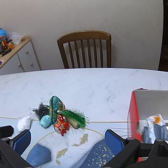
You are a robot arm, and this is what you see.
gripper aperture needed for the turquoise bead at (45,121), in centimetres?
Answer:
3.5 cm.
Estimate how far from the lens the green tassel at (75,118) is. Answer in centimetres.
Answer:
37.4 cm.
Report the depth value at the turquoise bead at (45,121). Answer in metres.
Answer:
0.389 m.
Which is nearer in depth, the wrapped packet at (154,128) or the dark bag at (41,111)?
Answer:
The wrapped packet.
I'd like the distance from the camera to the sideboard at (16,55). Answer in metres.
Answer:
0.959 m.
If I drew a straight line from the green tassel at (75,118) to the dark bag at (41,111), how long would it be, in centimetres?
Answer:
11.6 cm.
